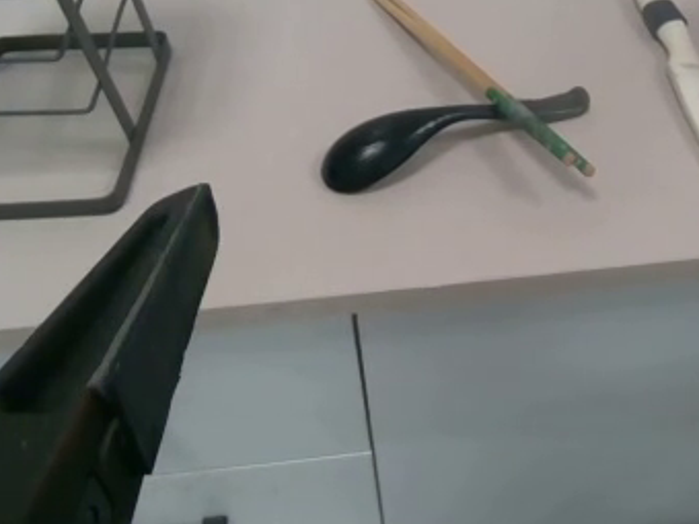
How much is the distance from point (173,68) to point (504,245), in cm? approximately 24.3 cm
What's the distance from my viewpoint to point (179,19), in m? approximately 0.466 m
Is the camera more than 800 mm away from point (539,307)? no
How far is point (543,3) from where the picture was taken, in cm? approximately 45.6 cm
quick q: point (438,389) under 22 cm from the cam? no
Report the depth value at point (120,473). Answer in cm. approximately 8.9 cm
